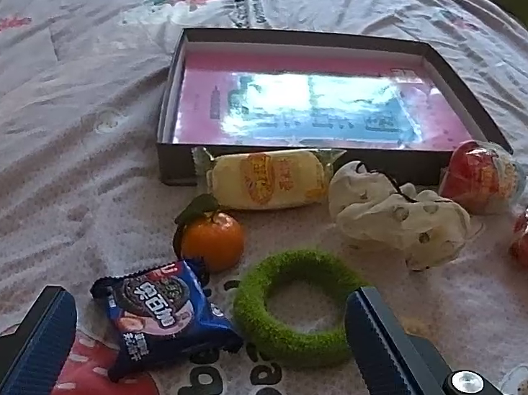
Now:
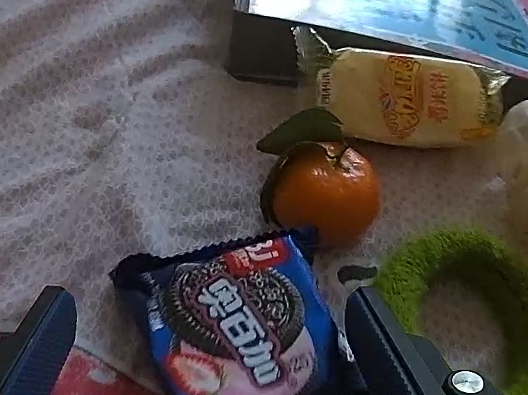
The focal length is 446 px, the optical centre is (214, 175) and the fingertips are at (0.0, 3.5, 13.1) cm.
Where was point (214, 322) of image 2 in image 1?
[142, 301]
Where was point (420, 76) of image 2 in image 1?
[271, 164]
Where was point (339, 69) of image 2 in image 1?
[218, 169]
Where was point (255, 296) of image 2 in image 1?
[163, 289]
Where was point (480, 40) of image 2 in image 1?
[349, 128]
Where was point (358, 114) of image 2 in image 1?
[232, 194]
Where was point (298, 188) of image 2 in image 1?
[191, 238]
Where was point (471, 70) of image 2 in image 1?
[310, 153]
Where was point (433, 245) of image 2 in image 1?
[276, 259]
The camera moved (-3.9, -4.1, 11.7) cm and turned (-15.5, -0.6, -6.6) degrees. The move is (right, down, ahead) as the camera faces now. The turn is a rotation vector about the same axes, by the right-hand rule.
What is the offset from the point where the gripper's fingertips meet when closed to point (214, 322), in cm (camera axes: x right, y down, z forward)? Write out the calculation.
Match in image 1: (142, 301)
Lens distortion: small
With the camera's turn undone = (142, 301) rotated by (15.5, 0.6, 6.6) degrees = (143, 169)
Disparity in y = 169 - 322 = -153 px
Pixels from centre = 169 - 175 = -6 px
Depth = (focal length * move down - pixels from centre * move ahead) / disparity = (446 * (-4.1) - (-6) * 11.7) / (-153) = (-1828.6 - (-70.2)) / (-153) = -1758.4 / (-153) = 11.5 cm
Right of the camera = (x - centre x) * depth / focal length = (214 - 214) * 11.5 / 446 = 0.0 cm
Down from the camera = (y - centre y) * depth / focal length = (322 - 175) * 11.5 / 446 = 3.8 cm
From the fingertips = (right, down, depth) - fingertips = (0.0, 3.8, 11.5) - (0.0, 3.5, 13.1) = (0.0, 0.3, -1.6) cm
Between the fingers? yes
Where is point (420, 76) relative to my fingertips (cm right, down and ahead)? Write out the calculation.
Match in image 1: (271, 164)
Lens distortion: too large to triangulate
Estimated depth ≈ 16.8 cm
Right of the camera ≈ 8.6 cm
Down from the camera ≈ -4.1 cm
From the fingertips = (right, down, depth) - fingertips = (8.6, -4.1, 16.8) - (0.0, 3.5, 13.1) = (8.6, -7.6, 3.7) cm
Between the fingers? no
